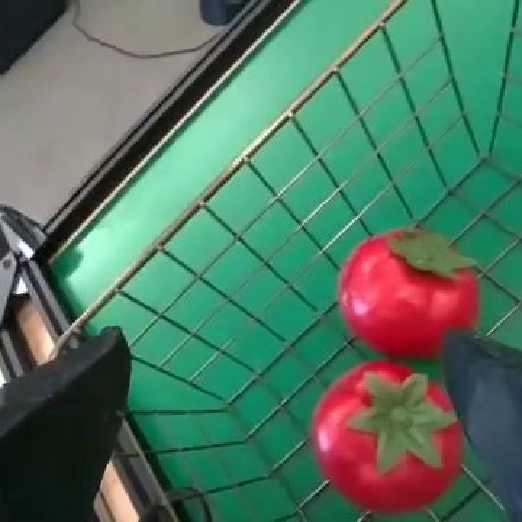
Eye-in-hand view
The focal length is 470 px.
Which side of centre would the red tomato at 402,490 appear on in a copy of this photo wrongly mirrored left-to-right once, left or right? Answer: Left
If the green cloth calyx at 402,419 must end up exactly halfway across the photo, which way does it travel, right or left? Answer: Left
